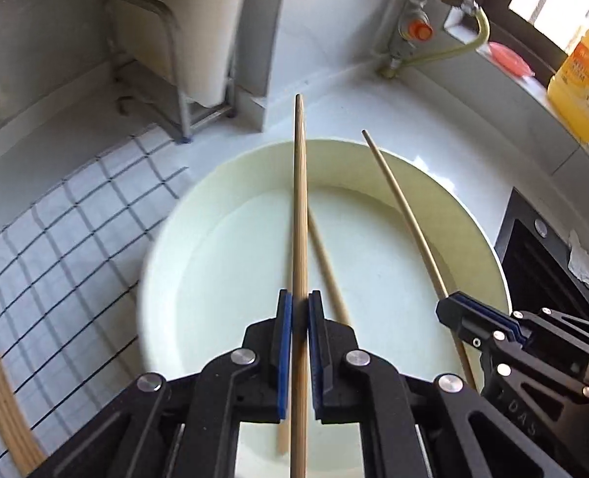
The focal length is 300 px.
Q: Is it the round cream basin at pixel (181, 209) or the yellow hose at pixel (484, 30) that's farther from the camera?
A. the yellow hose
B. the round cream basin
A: A
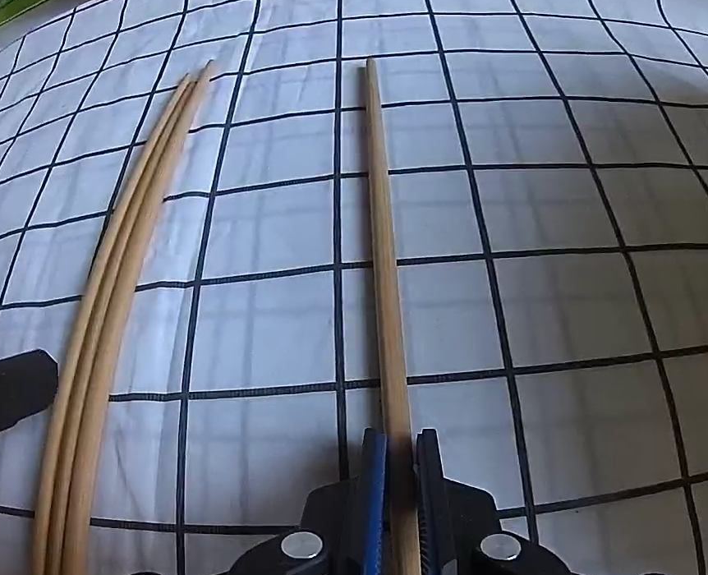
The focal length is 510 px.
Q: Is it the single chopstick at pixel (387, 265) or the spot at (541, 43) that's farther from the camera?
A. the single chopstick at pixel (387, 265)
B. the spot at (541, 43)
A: B
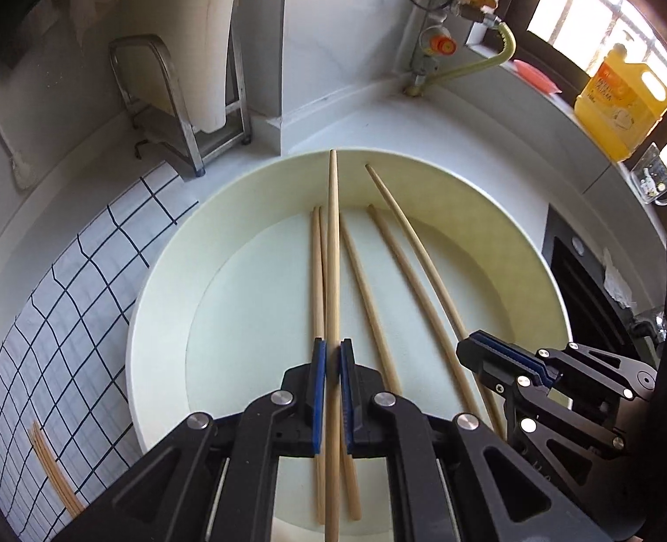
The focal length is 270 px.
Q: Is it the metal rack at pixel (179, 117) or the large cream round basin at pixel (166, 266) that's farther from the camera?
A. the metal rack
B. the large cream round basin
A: A
